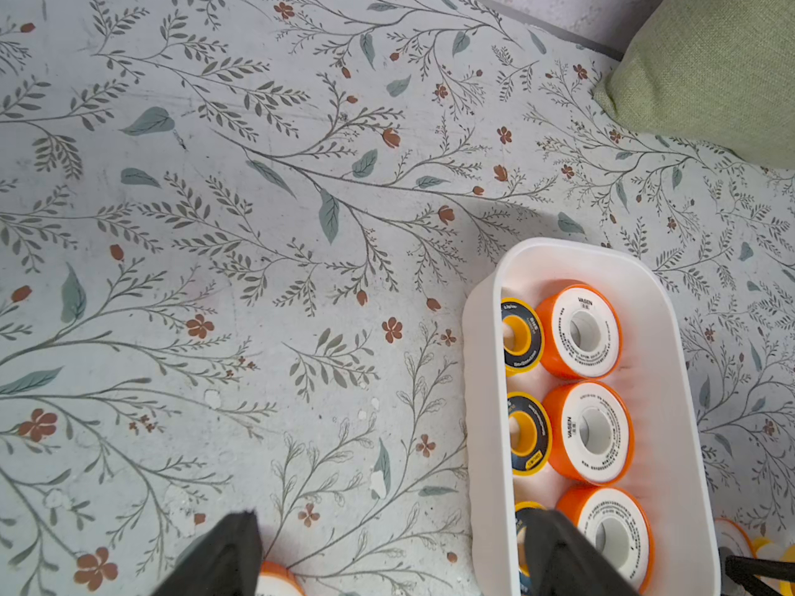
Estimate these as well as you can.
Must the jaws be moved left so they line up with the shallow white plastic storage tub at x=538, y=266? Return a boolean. False
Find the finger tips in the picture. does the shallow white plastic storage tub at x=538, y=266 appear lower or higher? Higher
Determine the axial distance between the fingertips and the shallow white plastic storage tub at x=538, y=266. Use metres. 0.230
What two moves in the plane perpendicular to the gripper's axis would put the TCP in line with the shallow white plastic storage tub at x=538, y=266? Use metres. right: 0.102, down: 0.035
